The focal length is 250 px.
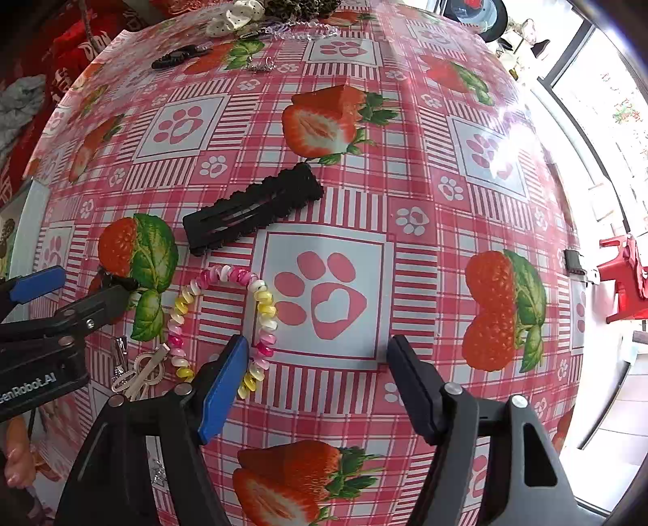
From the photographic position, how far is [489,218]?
13.6cm

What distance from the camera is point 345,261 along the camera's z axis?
13.0 centimetres

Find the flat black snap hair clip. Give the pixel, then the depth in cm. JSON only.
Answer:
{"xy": [253, 208], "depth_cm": 13.1}

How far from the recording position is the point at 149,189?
0.141m

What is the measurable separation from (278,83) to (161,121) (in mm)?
108

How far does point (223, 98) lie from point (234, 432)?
24.1 centimetres

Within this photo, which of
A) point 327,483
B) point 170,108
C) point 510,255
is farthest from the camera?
point 170,108

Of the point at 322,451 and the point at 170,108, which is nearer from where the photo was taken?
the point at 322,451

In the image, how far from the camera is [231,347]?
3.90 inches

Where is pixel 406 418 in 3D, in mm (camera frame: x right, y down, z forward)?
(49, 78, 114)

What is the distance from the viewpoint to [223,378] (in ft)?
0.265

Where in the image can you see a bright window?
[606,100]

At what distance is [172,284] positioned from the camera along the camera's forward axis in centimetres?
12.9

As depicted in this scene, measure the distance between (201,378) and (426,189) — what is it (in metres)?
0.156

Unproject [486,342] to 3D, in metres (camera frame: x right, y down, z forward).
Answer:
(0.102, 0.040, 0.122)

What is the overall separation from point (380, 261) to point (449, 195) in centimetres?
6.9

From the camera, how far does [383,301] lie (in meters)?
0.126

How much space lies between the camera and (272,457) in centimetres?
11.0

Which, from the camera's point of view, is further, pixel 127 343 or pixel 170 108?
pixel 170 108
